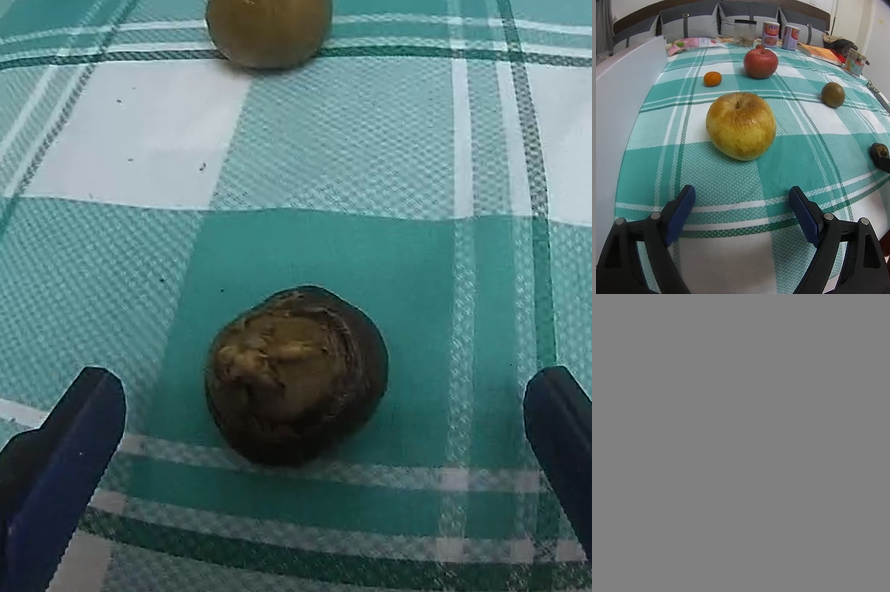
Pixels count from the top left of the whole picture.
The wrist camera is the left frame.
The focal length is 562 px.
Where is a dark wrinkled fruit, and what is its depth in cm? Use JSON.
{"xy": [297, 376], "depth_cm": 11.0}
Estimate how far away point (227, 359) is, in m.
0.113
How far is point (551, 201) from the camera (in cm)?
15.8
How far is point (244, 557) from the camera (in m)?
0.109
